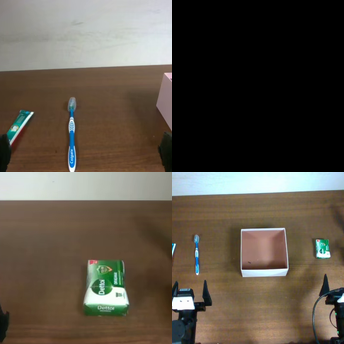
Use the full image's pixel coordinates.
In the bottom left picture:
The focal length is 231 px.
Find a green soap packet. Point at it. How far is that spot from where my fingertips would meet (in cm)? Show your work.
Where the fingertips would meet: at (112, 310), depth ≈ 9.5 cm
Green soap packet: at (105, 287), depth ≈ 30.0 cm
Forward = object depth - fingertip depth = 30.0 - 9.5 = 20.5 cm
Right of the fingertips ≈ -0.9 cm
Down from the fingertips ≈ 4.5 cm
Distance = √(forward² + right² + down²) = √(20.5² + (-0.9)² + 4.5²) = 21.0 cm
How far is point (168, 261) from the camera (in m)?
0.405
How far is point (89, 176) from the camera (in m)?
0.598
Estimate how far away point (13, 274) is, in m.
0.359
